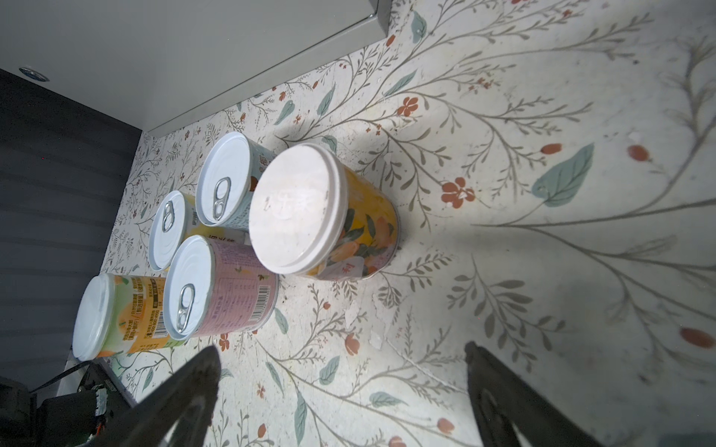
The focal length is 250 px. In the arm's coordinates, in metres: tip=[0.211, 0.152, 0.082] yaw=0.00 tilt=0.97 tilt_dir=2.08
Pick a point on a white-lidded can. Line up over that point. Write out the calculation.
White-lidded can: at (237, 162)
Going straight down, the gripper lands at: (410, 342)
Error right in the image ≈ -0.106 m
Error up in the image ≈ 0.120 m
Image right, in the arm's axes = (cos(yaw), sin(yaw)) = (cos(0.00), sin(0.00)) = (1.000, 0.000)
Image up, in the arm's axes = (-sin(yaw), cos(yaw)) = (0.000, 1.000)
Move = error right × image right + error up × image up = -0.106 × (1.000, 0.000) + 0.120 × (0.000, 1.000) = (-0.106, 0.120) m
Goal = tip + move = (0.211, 0.152) + (-0.106, 0.120) = (0.105, 0.272) m
Length of the move = √((-0.106)² + 0.120²) = 0.160 m
Already lined up (within 0.02 m)? 0.160 ≥ 0.02, so no
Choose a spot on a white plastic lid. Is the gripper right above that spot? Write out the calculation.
White plastic lid: at (299, 202)
Going straight down, the gripper lands at: (410, 342)
Error right in the image ≈ -0.021 m
Error up in the image ≈ 0.063 m
Image right, in the arm's axes = (cos(yaw), sin(yaw)) = (cos(0.00), sin(0.00)) = (1.000, 0.000)
Image up, in the arm's axes = (-sin(yaw), cos(yaw)) = (0.000, 1.000)
Move = error right × image right + error up × image up = -0.021 × (1.000, 0.000) + 0.063 × (0.000, 1.000) = (-0.021, 0.063) m
Goal = tip + move = (0.211, 0.152) + (-0.021, 0.063) = (0.190, 0.215) m
Length of the move = √((-0.021)² + 0.063²) = 0.066 m
Lined up (within 0.02 m)? 0.066 ≥ 0.02, so no
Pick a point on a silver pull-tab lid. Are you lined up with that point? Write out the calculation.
Silver pull-tab lid: at (220, 200)
Going straight down, the gripper lands at: (410, 342)
Error right in the image ≈ -0.124 m
Error up in the image ≈ 0.094 m
Image right, in the arm's axes = (cos(yaw), sin(yaw)) = (cos(0.00), sin(0.00)) = (1.000, 0.000)
Image up, in the arm's axes = (-sin(yaw), cos(yaw)) = (0.000, 1.000)
Move = error right × image right + error up × image up = -0.124 × (1.000, 0.000) + 0.094 × (0.000, 1.000) = (-0.124, 0.094) m
Goal = tip + move = (0.211, 0.152) + (-0.124, 0.094) = (0.087, 0.246) m
Length of the move = √((-0.124)² + 0.094²) = 0.156 m
Lined up (within 0.02 m)? 0.156 ≥ 0.02, so no
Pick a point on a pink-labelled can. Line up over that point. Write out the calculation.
Pink-labelled can: at (220, 289)
Going straight down, the gripper lands at: (410, 342)
Error right in the image ≈ -0.120 m
Error up in the image ≈ 0.031 m
Image right, in the arm's axes = (cos(yaw), sin(yaw)) = (cos(0.00), sin(0.00)) = (1.000, 0.000)
Image up, in the arm's axes = (-sin(yaw), cos(yaw)) = (0.000, 1.000)
Move = error right × image right + error up × image up = -0.120 × (1.000, 0.000) + 0.031 × (0.000, 1.000) = (-0.120, 0.031) m
Goal = tip + move = (0.211, 0.152) + (-0.120, 0.031) = (0.091, 0.183) m
Length of the move = √((-0.120)² + 0.031²) = 0.124 m
Already lined up (within 0.02 m)? 0.124 ≥ 0.02, so no
